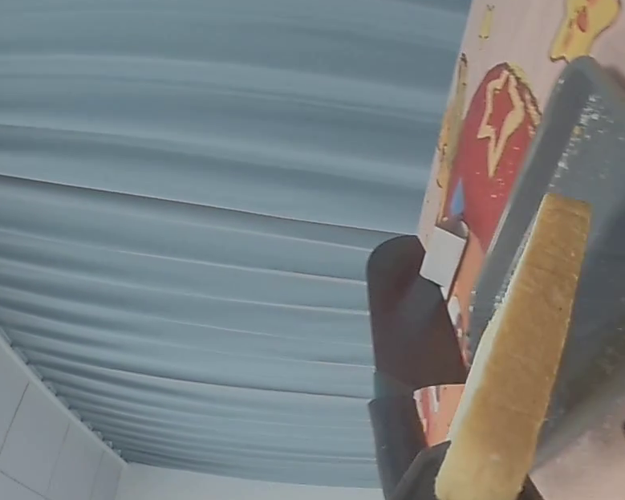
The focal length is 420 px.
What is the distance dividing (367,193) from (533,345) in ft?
3.75

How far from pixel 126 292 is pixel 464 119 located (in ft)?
5.36

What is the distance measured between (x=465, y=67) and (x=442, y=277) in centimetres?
21.9

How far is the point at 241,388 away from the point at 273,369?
0.943ft

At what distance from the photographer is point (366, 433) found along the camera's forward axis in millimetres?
2458

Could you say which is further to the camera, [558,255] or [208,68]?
[208,68]

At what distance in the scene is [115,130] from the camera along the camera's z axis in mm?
1170

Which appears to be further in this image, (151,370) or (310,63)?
(151,370)

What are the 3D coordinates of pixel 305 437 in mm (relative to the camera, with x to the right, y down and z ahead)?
(-97, 1173, 2592)

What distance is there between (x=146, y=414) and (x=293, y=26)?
8.316 feet

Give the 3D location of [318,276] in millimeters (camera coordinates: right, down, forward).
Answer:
(20, 89, 1444)

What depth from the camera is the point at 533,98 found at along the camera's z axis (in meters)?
0.18

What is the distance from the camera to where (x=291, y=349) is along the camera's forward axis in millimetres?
1836

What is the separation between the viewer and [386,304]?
0.30 meters

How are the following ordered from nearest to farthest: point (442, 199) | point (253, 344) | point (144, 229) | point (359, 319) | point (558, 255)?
point (558, 255) → point (442, 199) → point (144, 229) → point (359, 319) → point (253, 344)

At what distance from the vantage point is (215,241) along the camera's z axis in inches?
54.87

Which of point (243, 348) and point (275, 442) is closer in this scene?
point (243, 348)

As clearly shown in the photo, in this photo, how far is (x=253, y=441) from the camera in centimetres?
274.0

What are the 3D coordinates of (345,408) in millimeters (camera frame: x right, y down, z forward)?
(143, 855, 2217)

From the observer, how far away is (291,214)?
4.029ft

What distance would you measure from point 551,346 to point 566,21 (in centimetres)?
16.4

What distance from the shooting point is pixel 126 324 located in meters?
1.88

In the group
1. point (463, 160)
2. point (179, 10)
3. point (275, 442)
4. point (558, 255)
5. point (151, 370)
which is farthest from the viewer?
point (275, 442)
